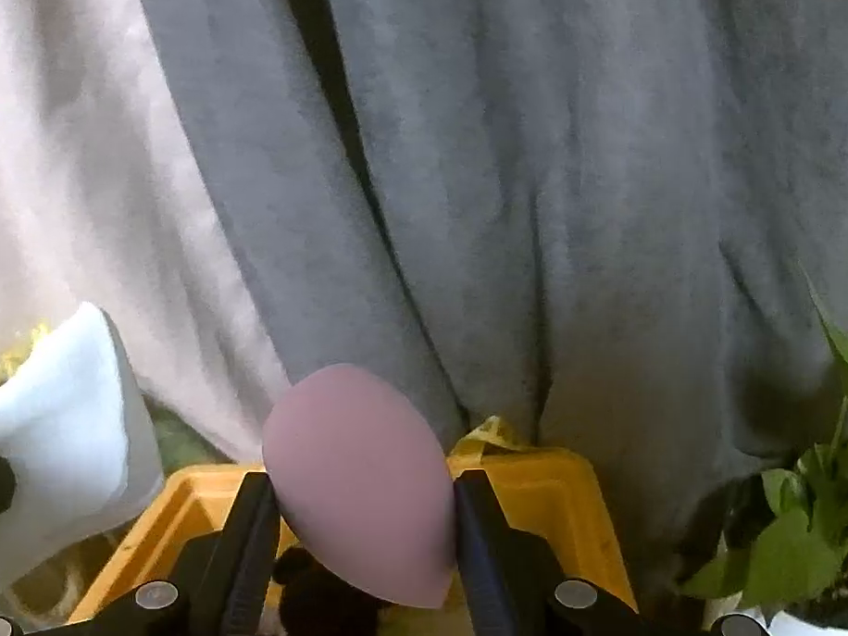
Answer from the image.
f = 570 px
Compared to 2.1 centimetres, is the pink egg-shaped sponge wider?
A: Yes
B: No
A
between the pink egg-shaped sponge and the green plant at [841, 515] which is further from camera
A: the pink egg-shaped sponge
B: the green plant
B
